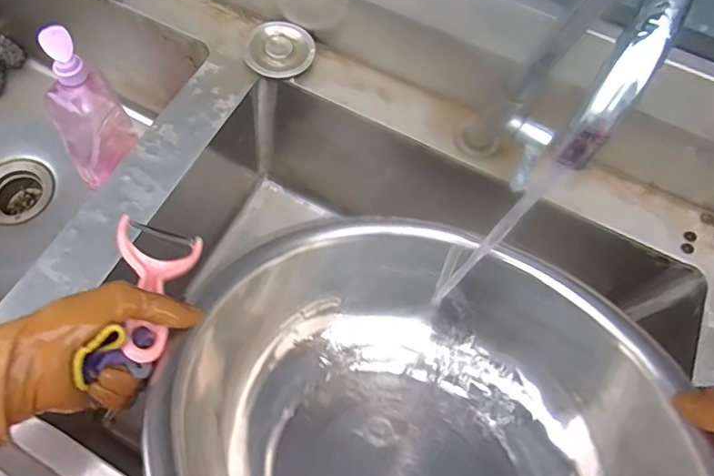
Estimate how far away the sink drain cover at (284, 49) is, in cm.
62.1
